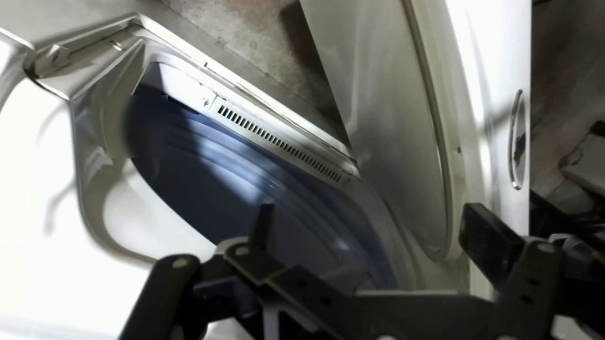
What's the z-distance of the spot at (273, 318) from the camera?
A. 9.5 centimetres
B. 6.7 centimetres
A
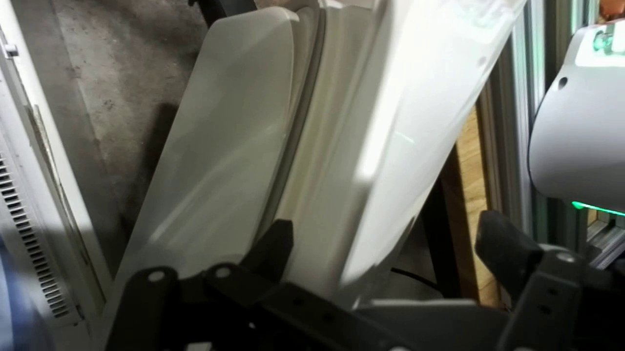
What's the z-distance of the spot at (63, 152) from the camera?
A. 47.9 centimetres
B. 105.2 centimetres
A
